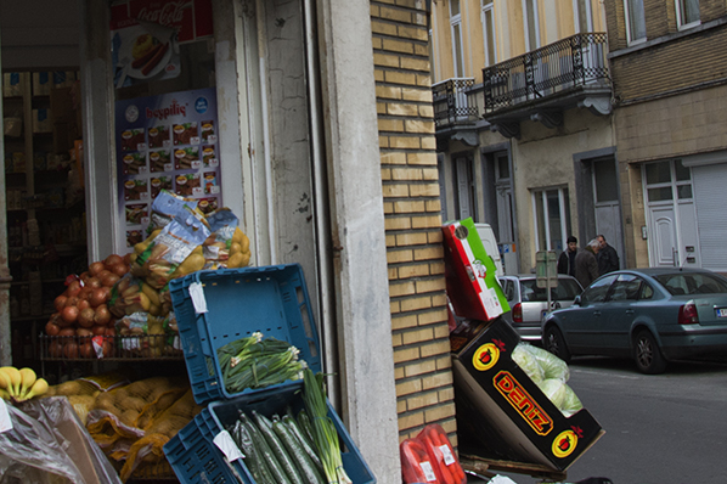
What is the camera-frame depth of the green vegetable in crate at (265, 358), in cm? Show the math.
Opposite edges: (220, 368), (300, 350)
Real span across the line of sight ≈ 35.6 cm
Span in the image = √((300 - 220)² + (368 - 350)²) = 82 px
Focal length ≈ 1260 px
Depth = focal length × real span / span in the image = 1260 × 35.6 / 82 = 547.0 cm
